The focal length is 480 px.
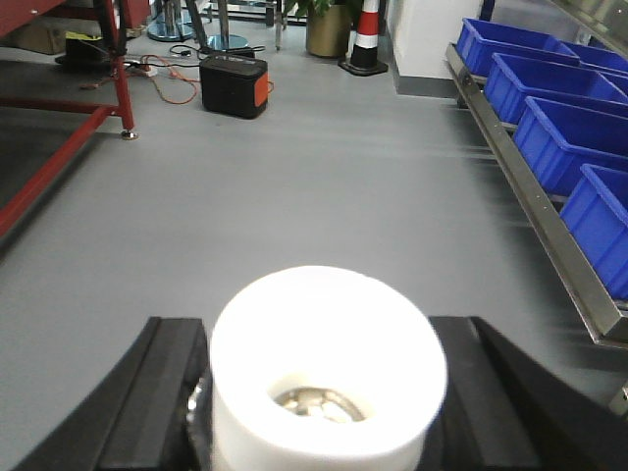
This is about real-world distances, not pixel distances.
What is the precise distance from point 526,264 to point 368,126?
1105mm

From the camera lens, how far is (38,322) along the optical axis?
1408 millimetres

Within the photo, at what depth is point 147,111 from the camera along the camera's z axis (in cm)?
248.9

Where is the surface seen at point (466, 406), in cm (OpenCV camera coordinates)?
(2.9, 3.5, 9.3)

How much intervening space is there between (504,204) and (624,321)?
917mm

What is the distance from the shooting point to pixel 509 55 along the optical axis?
207.3 centimetres

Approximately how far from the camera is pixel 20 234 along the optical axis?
67.07 inches

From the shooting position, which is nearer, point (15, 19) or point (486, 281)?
point (15, 19)

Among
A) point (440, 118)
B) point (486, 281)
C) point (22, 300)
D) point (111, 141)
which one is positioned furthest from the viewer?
point (440, 118)

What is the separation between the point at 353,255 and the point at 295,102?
125.4cm

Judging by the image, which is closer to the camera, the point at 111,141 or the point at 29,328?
the point at 29,328

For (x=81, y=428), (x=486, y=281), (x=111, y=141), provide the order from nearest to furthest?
1. (x=81, y=428)
2. (x=486, y=281)
3. (x=111, y=141)

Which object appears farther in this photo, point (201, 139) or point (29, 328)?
point (201, 139)

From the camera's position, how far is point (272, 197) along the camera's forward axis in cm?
195.7

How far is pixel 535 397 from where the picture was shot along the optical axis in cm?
8.8

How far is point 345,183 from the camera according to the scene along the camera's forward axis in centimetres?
207.1

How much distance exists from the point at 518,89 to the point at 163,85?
6.096 ft

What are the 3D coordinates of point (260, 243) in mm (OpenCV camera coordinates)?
(-185, 78, 1735)

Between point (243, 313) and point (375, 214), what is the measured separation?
5.989ft

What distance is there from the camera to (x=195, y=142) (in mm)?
2268

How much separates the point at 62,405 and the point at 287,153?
1.38 meters

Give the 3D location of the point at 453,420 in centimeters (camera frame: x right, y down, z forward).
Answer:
(2.7, 3.8, 9.4)

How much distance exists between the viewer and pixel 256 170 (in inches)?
83.10
